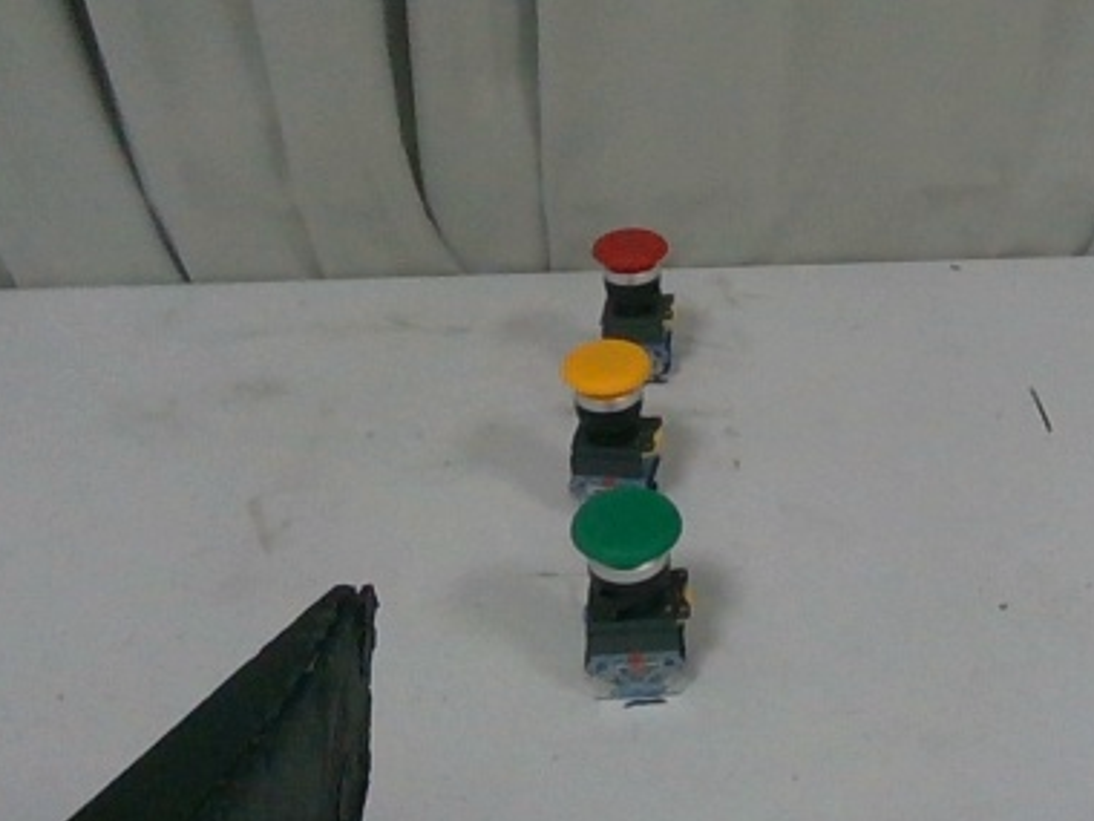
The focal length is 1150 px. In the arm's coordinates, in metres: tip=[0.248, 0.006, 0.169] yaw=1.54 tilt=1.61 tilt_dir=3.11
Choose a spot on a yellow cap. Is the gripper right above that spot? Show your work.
Yellow cap: pixel (603, 370)
Going straight down, the gripper lands: below the image
Error right in the image ≈ -0.055 m
Error up in the image ≈ 0.346 m
Image right, in the arm's axes = (cos(yaw), sin(yaw)) = (cos(1.54), sin(1.54)) = (0.031, 1.000)
Image up, in the arm's axes = (-sin(yaw), cos(yaw)) = (-1.000, 0.031)
Move = error right * image right + error up * image up = -0.055 * (0.031, 1.000) + 0.346 * (-1.000, 0.031) = (-0.348, -0.044) m
Goal = tip + move = (0.248, 0.006) + (-0.348, -0.044) = (-0.100, -0.038) m
Length of the move = sqrt((-0.348)^2 + (-0.044)^2) = 0.351 m
Lined up (within 0.02 m)? 0.351 >= 0.02, so no
